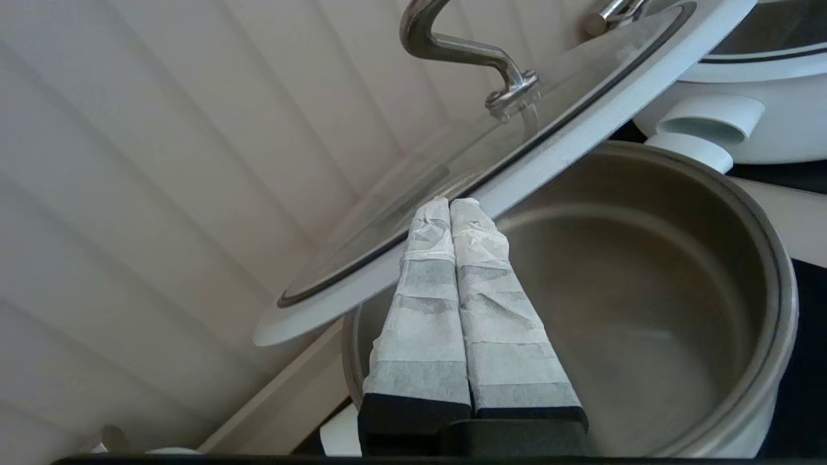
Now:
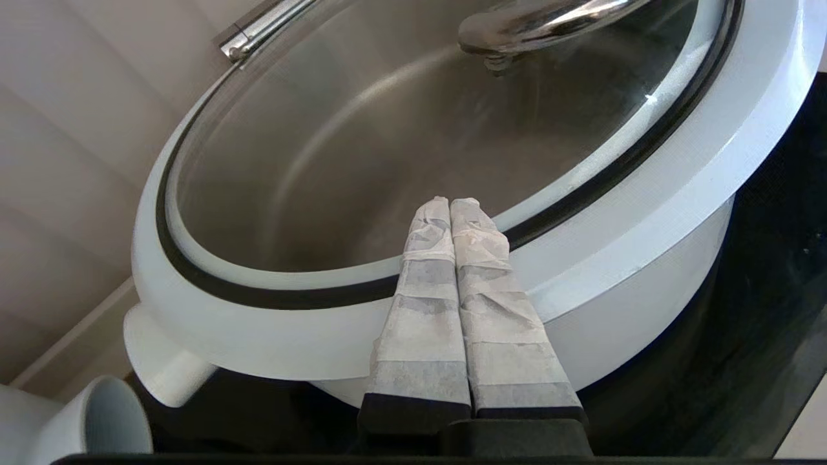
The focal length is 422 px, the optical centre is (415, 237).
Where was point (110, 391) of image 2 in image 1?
out of view
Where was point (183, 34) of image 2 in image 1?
[334, 199]
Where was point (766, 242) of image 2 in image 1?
[806, 418]
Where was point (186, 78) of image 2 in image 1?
[331, 228]
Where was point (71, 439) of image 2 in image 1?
out of view
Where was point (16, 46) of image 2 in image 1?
[233, 220]
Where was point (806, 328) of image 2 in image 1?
out of view
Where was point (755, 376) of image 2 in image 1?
out of view
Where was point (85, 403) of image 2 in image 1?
out of view
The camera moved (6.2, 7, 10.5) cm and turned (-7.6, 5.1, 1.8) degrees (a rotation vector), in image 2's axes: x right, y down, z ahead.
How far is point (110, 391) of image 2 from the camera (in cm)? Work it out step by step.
Match in image 1: out of view, so can't triangulate
Depth by eye ≈ 22.3 cm
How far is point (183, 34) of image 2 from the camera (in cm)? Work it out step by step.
Match in image 1: (334, 199)
Lens distortion: small
Corrected for the turn = (334, 199) rotated by (7.6, -5.1, -1.8) degrees = (290, 143)
Shift in y = 143 − 34 = 109 px
Pixels from centre = 143 − 237 = -94 px
Depth = (focal length × move down − pixels from centre × move ahead) / shift = (422 × 7 − (-94) × 10.5) / 109 = (2954 − (-987)) / 109 = 3941 / 109 = 36.2 cm
